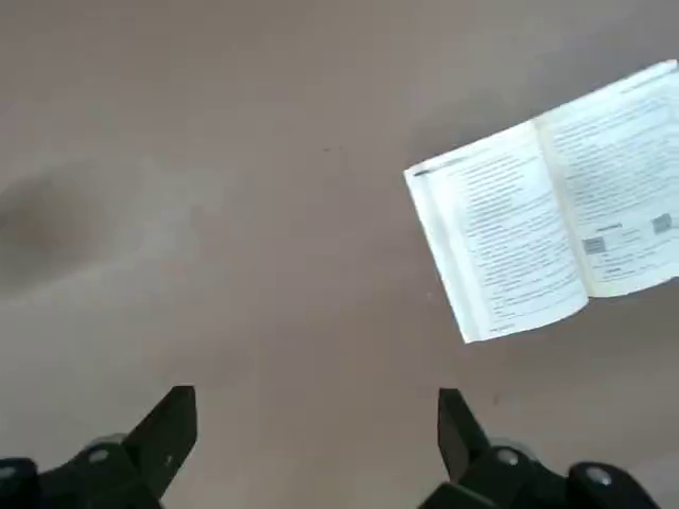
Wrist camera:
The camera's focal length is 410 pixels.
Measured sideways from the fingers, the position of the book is 25.2 centimetres to the right.
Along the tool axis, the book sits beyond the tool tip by 34.8 centimetres.
